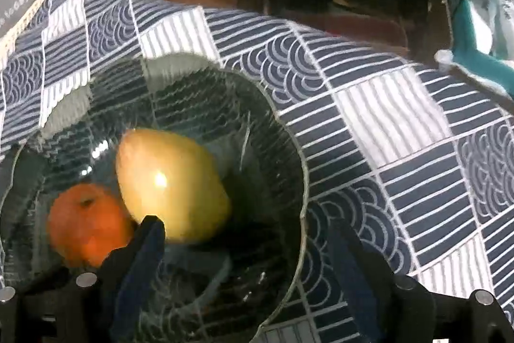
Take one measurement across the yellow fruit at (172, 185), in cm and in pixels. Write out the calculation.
Actual size ≈ 8.5 cm
Opposite edges: (116, 153), (228, 217)
Size in the image = sqrt((228 - 116)^2 + (217 - 153)^2) = 129 px
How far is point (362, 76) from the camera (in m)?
0.217
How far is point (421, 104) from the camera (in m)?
0.199
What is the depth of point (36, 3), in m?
0.353
